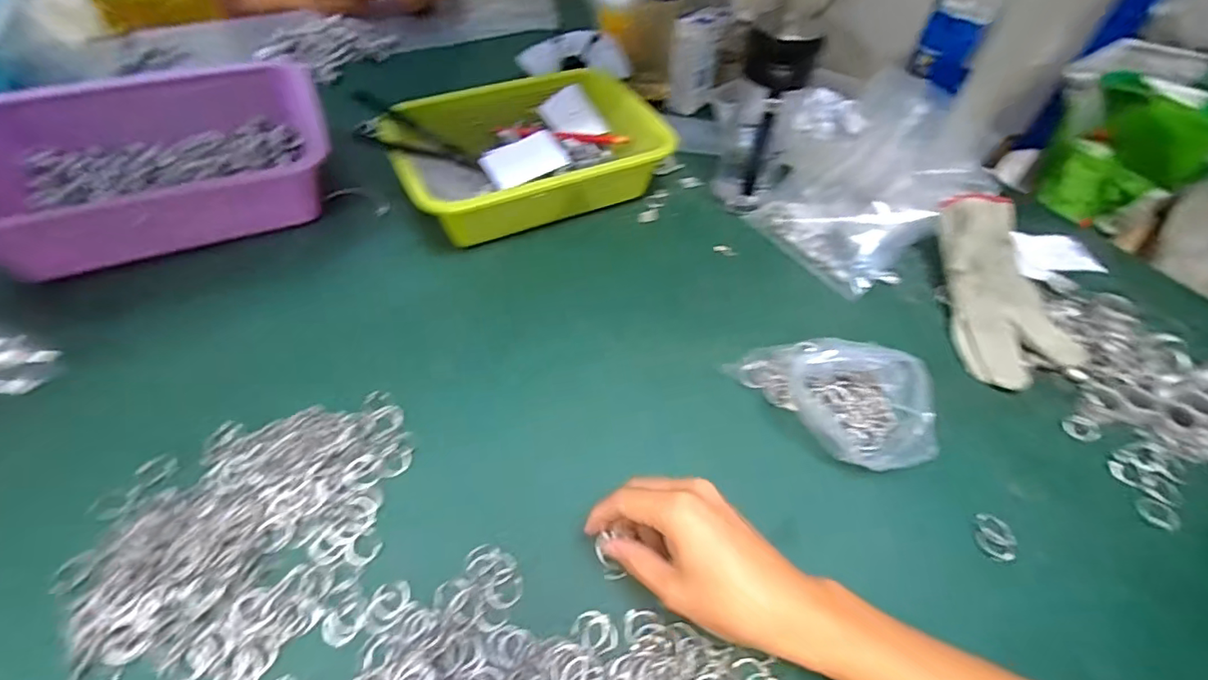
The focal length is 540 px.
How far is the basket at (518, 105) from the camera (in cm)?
57.5
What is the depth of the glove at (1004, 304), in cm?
49.4
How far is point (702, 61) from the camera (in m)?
0.666
